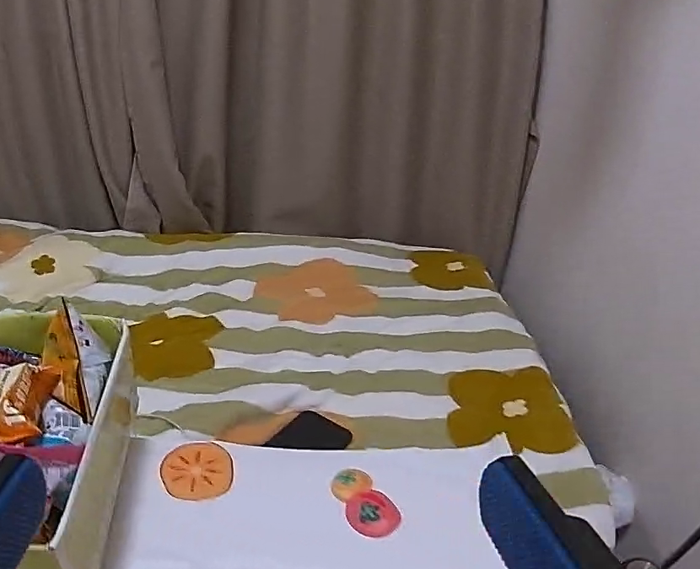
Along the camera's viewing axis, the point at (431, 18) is 1.434 m out.
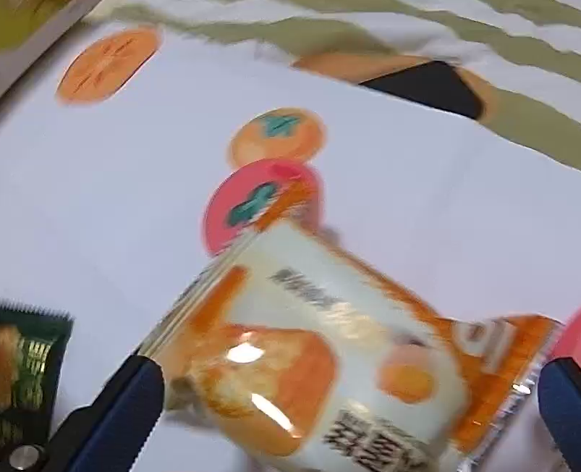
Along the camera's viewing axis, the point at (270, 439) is 0.114 m out.
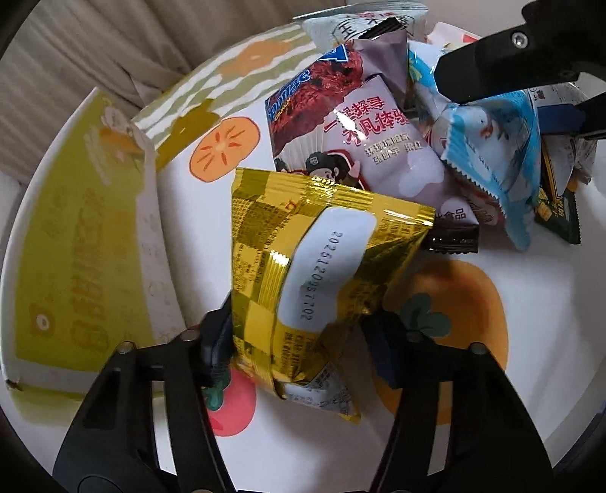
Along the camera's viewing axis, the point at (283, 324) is 0.067 m out.
